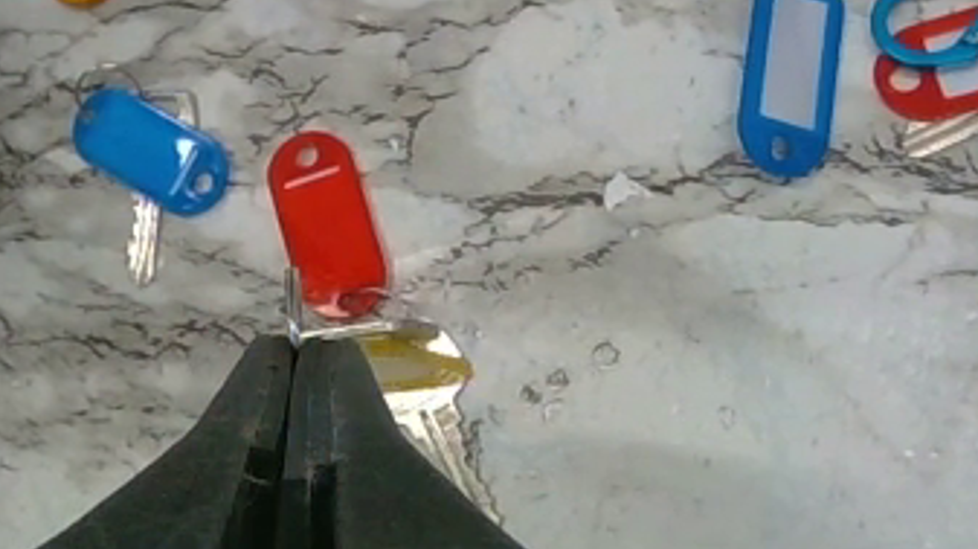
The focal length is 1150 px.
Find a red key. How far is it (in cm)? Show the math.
Location: (326, 222)
Opposite edges: (299, 135), (357, 318)
Apparent size = √((357 - 299)² + (318 - 135)²) = 192 px
True size ≈ 4.9 cm
Distance from the camera = focal length × true size / apparent size = 1150 × 4.9 / 192 = 29.3 cm
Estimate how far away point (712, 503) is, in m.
0.240
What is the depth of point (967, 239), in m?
0.234
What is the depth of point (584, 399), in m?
0.253
